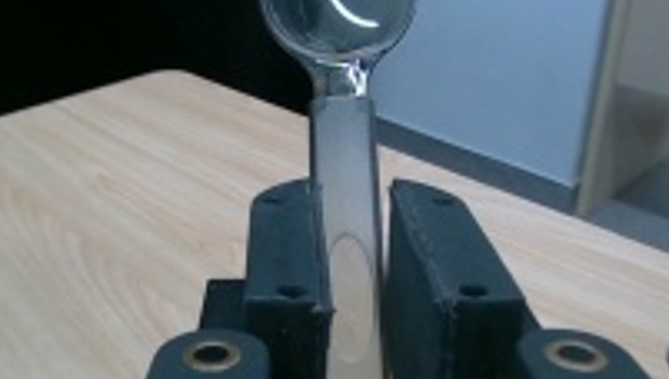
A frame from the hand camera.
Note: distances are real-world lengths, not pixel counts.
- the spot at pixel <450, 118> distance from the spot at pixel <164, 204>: 1378 mm
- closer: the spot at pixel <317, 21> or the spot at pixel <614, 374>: the spot at pixel <614, 374>
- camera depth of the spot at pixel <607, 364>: 69 mm
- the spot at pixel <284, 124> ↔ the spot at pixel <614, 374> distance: 534 mm
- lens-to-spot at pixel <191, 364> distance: 66 mm
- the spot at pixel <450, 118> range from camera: 1782 mm
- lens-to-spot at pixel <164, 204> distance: 474 mm
